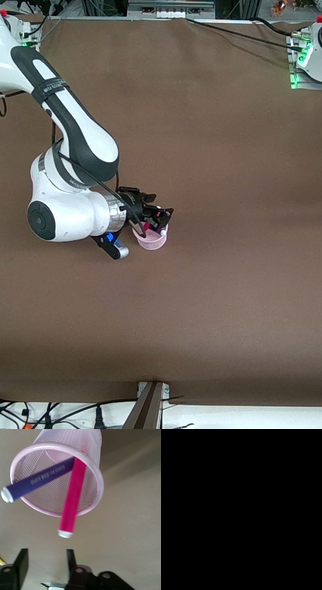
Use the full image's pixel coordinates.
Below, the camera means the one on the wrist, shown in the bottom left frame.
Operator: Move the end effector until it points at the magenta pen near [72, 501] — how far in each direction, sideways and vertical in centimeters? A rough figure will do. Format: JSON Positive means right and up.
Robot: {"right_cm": 2, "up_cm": 6}
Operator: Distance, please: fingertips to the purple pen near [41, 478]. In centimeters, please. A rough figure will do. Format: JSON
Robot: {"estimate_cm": 8}
